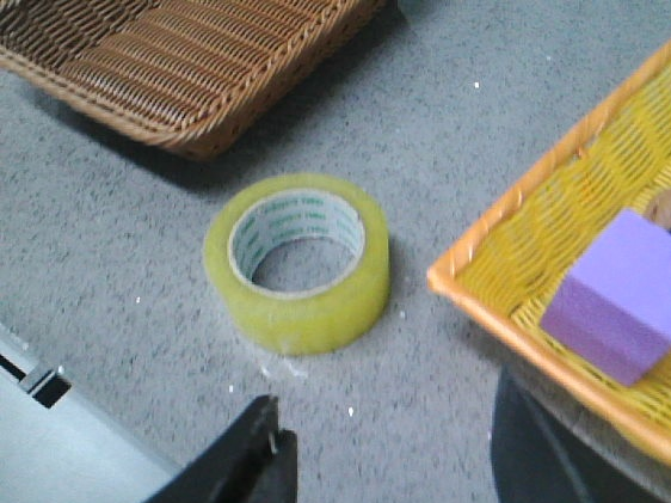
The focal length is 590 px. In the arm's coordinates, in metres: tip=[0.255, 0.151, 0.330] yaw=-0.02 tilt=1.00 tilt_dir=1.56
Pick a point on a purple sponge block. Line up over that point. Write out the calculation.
Purple sponge block: pixel (633, 293)
Where the gripper would land: below the picture
Error right in the picture ≈ 0.118 m
Error up in the picture ≈ 0.120 m
Picture right, in the arm's axes = (cos(yaw), sin(yaw)) = (cos(-0.02), sin(-0.02)) = (1.000, -0.020)
Picture up, in the arm's axes = (-sin(yaw), cos(yaw)) = (0.020, 1.000)
Move = error right × picture right + error up × picture up = 0.118 × (1.000, -0.020) + 0.120 × (0.020, 1.000) = (0.120, 0.118) m
Goal = tip + move = (0.255, 0.151) + (0.120, 0.118) = (0.375, 0.269) m
Length of the move = √(0.120² + 0.118²) = 0.168 m
Lined up before moving (within 0.02 m)? 0.168 ≥ 0.02, so no
